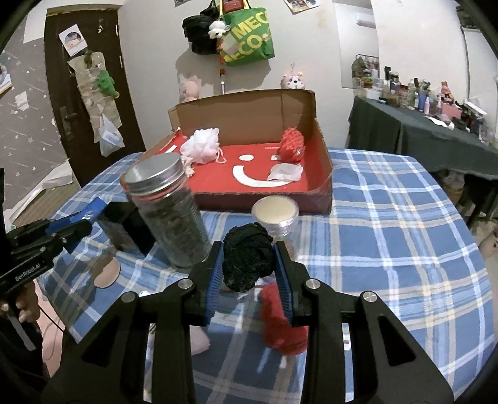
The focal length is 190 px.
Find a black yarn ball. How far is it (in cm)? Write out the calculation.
Position in the image: (248, 250)
Edge pixels: (248, 223), (248, 291)
Size in pixels = 291 - 223 = 68 px
Physical size ~ 4.3 cm
Depth = focal length * physical size / size in pixels = 190 * 4.3 / 68 = 12.0 cm
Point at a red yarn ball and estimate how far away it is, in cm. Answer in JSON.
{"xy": [289, 340], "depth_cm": 11.6}
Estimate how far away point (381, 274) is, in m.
0.160
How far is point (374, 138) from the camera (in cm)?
79.1
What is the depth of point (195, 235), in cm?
18.6
